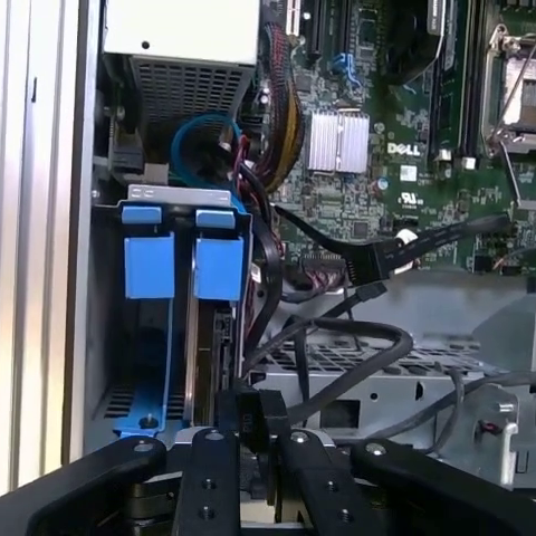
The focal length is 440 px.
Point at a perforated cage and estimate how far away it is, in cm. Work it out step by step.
Pixel: (178, 89)
Edge pixels: (138, 89), (242, 98)
Apparent span = sqrt((242 - 138)^2 + (98 - 89)^2) = 104 px
Physical span ≈ 5.0 cm
Distance from the camera = focal length * physical span / apparent span = 440 * 5.0 / 104 = 21.2 cm
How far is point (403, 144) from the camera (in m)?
0.333
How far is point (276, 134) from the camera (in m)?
0.256
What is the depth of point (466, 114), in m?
0.326
